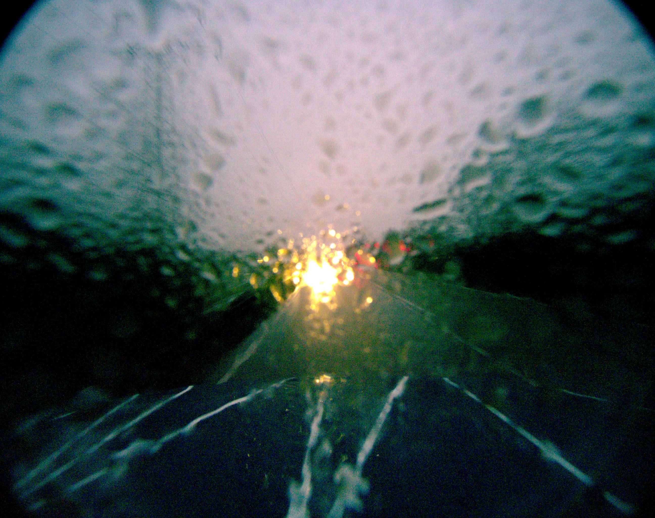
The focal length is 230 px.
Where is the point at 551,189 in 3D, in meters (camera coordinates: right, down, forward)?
(18.64, -6.00, 19.23)

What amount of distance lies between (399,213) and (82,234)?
21734mm

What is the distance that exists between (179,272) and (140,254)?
5.81 feet

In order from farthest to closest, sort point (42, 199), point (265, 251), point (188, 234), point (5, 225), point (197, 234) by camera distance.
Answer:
1. point (265, 251)
2. point (197, 234)
3. point (188, 234)
4. point (42, 199)
5. point (5, 225)

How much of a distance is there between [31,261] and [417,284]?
1384 centimetres

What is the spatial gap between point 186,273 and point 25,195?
209 inches

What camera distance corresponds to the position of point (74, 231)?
5.46m

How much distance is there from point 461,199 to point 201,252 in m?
30.6

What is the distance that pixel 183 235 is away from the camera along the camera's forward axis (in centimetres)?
829

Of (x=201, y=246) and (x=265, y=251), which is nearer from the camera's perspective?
(x=201, y=246)

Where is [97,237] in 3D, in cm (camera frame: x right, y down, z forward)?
(-561, -59, 558)

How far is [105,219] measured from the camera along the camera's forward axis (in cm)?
578

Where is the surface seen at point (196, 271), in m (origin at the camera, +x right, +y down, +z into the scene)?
(-5.34, 0.41, 9.28)

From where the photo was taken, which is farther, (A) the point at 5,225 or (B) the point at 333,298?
(B) the point at 333,298

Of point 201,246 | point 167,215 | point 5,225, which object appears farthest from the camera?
point 201,246

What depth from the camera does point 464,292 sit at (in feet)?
32.6

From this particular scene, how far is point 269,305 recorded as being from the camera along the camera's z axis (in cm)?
874

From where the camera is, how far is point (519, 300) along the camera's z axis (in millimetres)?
7969

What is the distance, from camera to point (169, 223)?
7.95m

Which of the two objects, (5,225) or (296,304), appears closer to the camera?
(5,225)

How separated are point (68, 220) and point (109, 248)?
66.7 inches

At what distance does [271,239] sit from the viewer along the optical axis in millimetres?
32593

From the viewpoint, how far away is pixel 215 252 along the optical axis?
32.5ft
